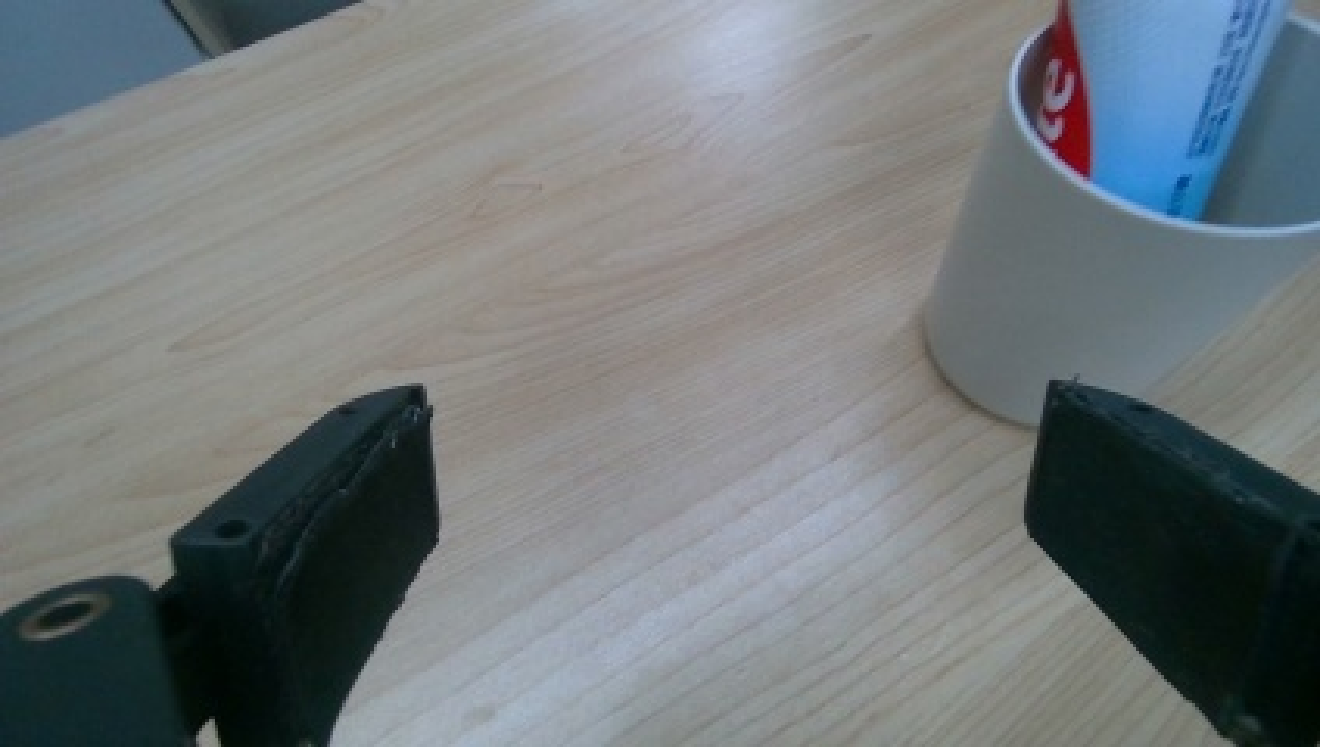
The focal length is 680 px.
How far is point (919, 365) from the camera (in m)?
0.224
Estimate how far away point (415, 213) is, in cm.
28.2
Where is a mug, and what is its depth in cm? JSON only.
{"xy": [1091, 272], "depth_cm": 14.7}
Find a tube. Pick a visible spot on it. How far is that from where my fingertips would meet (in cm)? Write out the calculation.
Where the fingertips would meet: pixel (721, 412), depth ≈ 11.2 cm
Tube: pixel (1159, 85), depth ≈ 14.4 cm
Ahead = object depth - fingertip depth = 14.4 - 11.2 = 3.2 cm
Right of the fingertips ≈ 9.8 cm
Down from the fingertips ≈ -6.9 cm
Distance = √(ahead² + right² + down²) = √(3.2² + 9.8² + (-6.9)²) = 12.4 cm
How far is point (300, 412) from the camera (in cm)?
23.7
